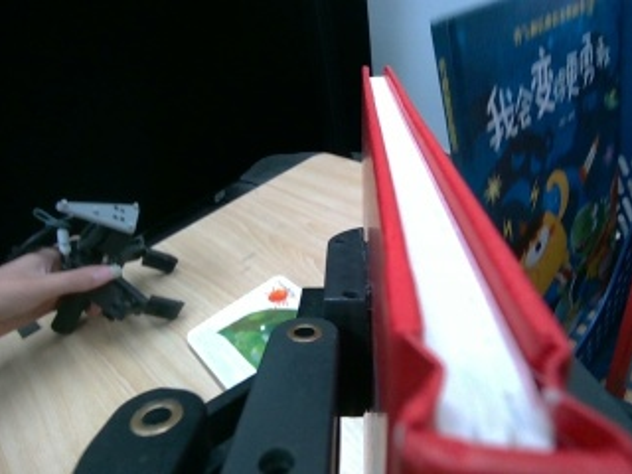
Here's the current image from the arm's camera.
Work out which of the point at [311, 127] and the point at [522, 32] is closer to the camera.
The point at [522, 32].

Which of these is closer to the viewer: the point at [360, 212] or the point at [162, 186]?
The point at [360, 212].

Tell me the distance from the viewpoint to the point at [162, 166].
Around 5.4ft.

Give the depth of the point at [326, 119] relative to the camera.
Around 5.8ft.

Please report the distance between the lens and the point at [210, 105].
Around 5.5ft.

Please give distance of the point at [326, 119] from the point at [311, 127].
Around 0.4ft.

